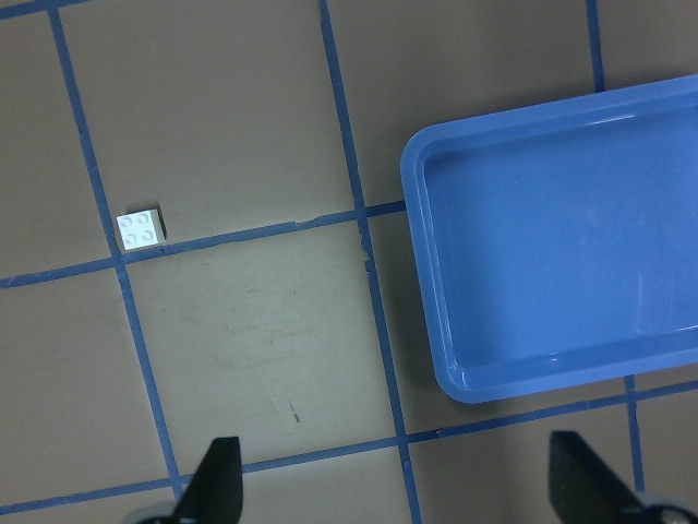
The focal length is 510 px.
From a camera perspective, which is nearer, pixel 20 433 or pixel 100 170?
pixel 100 170

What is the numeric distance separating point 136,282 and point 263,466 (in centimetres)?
23.0

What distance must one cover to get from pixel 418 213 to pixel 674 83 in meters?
0.25

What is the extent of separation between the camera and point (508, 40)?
18.40 inches

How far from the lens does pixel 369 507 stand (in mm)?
539

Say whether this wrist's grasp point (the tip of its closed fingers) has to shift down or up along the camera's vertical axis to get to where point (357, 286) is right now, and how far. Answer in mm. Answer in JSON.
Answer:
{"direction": "up", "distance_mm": 35}

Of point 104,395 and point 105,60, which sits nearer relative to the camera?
point 105,60

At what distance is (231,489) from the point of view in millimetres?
135

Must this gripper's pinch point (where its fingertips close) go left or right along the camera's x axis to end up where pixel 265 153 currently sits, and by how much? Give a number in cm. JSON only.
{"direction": "left", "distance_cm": 9.4}

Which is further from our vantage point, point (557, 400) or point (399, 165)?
point (557, 400)

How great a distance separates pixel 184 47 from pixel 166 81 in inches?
1.39

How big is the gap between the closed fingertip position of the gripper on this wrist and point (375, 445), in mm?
391

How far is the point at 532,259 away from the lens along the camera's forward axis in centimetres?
49.7

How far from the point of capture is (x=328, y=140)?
47.9 centimetres

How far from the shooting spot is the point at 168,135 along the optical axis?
47.7 cm

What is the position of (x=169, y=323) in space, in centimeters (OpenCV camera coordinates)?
(-18.2, 5.9, 50.5)

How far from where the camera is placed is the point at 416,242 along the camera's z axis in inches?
18.27

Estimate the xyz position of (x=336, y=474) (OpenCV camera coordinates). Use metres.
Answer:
(-0.016, 0.221, 0.533)

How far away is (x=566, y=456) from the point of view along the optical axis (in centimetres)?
13.3

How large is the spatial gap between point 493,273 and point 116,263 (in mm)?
370

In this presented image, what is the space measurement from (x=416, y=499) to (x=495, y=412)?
12.7 cm

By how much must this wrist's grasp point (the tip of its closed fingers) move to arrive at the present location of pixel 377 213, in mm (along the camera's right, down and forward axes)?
(13, -107, 330)

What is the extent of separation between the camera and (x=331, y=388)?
20.37 inches

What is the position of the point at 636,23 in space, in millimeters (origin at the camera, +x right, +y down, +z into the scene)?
(263, -222, 465)

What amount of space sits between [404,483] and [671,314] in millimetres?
322
